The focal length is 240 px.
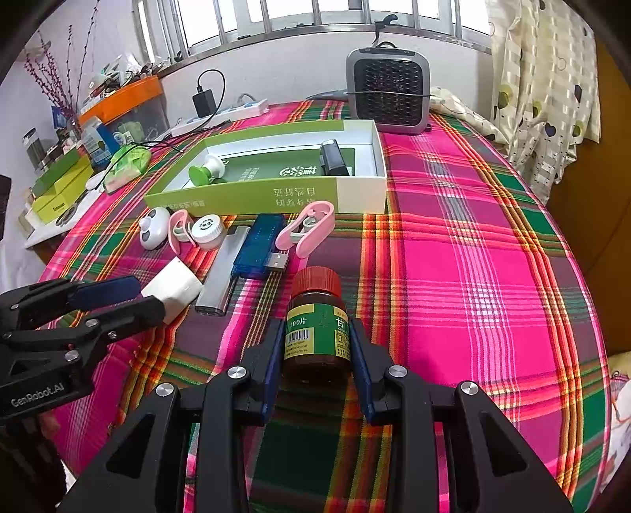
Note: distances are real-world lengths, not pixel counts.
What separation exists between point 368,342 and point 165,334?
0.434 feet

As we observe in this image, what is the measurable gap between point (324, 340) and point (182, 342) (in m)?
0.100

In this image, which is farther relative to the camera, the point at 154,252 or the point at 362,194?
the point at 154,252

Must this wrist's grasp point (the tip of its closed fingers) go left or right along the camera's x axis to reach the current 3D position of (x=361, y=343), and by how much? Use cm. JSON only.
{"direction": "right", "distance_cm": 1.8}

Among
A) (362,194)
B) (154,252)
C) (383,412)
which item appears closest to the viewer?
(383,412)

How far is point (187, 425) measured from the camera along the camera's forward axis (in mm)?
62

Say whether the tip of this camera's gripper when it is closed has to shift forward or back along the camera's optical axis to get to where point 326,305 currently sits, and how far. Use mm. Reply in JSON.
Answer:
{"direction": "back", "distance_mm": 21}

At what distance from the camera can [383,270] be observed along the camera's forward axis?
153 mm

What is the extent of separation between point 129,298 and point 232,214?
0.117m

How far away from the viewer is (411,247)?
162mm

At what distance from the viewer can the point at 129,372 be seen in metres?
0.120

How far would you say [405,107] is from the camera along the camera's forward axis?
0.260 meters

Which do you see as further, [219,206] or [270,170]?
[270,170]

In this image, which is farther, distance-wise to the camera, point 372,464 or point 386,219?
point 386,219

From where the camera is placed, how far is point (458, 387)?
6.4 centimetres

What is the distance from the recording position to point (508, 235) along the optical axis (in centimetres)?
15.8

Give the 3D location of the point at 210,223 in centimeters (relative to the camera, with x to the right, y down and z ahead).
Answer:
(-8.2, -3.2, 17.9)

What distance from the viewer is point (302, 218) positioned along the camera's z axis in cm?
17.0

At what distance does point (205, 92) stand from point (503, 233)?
621 millimetres

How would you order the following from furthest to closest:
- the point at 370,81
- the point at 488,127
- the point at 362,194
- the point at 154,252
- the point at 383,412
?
1. the point at 488,127
2. the point at 370,81
3. the point at 154,252
4. the point at 362,194
5. the point at 383,412

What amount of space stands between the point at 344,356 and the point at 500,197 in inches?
9.11

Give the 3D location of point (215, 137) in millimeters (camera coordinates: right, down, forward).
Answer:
(-139, -179, 289)

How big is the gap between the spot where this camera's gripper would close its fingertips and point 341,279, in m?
0.040

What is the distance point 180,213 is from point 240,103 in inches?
16.68

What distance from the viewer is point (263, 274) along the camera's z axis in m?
0.155

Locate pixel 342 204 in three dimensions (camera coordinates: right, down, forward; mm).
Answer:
(23, -47, 185)

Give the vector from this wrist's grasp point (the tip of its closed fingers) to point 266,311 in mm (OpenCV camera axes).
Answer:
(-30, -8, 15)
